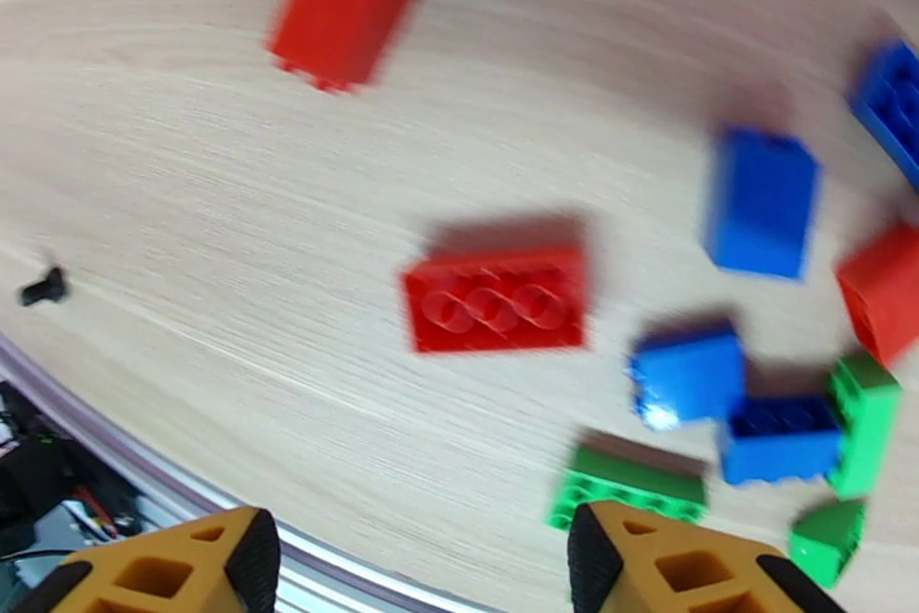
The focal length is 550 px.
[request] Is the gripper to the right or left of the red lego at pixel [496, 299] in the image?
[reply] Left.
[request] which way sideways does the green lego at pixel [626, 484] need to go in the picture to line up with the gripper?
[reply] Left.
[request] To get the green lego at pixel [626, 484] onto the red lego at pixel [496, 299], is the required image direction down or up?
[reply] Up.
